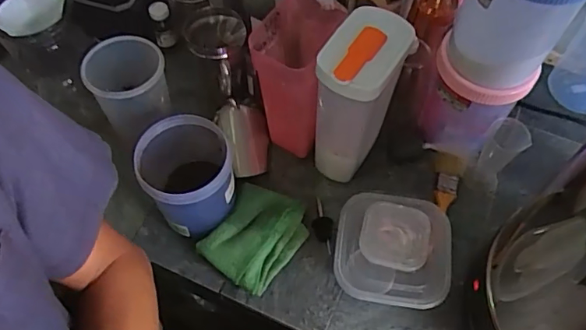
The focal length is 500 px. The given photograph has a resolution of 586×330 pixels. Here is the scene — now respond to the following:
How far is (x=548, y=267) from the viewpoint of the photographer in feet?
1.66

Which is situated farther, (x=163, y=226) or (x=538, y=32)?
(x=163, y=226)

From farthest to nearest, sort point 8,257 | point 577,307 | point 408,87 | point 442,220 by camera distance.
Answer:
point 408,87
point 442,220
point 577,307
point 8,257

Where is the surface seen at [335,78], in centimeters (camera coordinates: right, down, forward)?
(4.6, -9.4, 54.1)

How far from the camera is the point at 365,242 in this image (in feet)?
2.01

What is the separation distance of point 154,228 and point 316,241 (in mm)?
228

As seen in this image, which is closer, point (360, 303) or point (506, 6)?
point (506, 6)

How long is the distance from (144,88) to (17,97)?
26.4cm

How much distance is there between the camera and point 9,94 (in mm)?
352

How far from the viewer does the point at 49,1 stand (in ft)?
2.23

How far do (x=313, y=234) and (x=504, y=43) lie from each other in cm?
34.7

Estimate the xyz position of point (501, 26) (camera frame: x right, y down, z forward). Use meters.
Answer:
(0.231, -0.153, 0.554)

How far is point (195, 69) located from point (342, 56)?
0.32 metres

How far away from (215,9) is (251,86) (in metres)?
0.12

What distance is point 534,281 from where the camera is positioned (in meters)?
0.53

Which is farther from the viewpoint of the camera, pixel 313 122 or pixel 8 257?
pixel 313 122

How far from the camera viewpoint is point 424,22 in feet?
2.34

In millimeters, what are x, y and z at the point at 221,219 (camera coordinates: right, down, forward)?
(-96, 73, 674)

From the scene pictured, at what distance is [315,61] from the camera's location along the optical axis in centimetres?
56.5

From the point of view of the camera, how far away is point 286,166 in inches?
30.14

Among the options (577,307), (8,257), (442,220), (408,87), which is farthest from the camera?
(408,87)

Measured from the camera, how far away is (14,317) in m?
0.31
